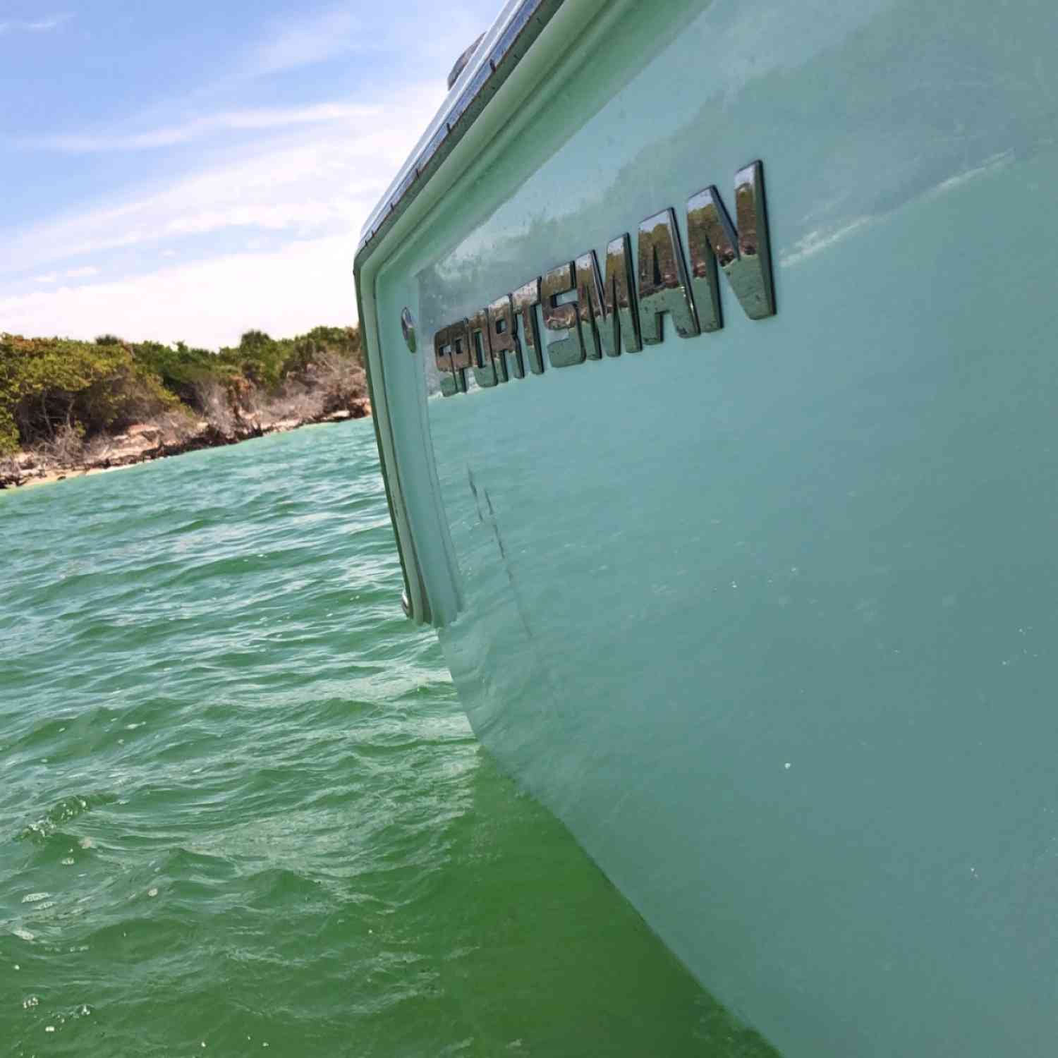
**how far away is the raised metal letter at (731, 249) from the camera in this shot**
Approximately 48.0 inches.

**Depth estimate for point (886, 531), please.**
Close to 46.4 inches.

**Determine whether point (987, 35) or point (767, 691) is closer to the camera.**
That would be point (987, 35).

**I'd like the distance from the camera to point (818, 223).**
45.8 inches or so.

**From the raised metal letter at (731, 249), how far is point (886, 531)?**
Just about 9.7 inches.

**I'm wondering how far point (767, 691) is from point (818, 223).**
Around 15.5 inches, point to point.

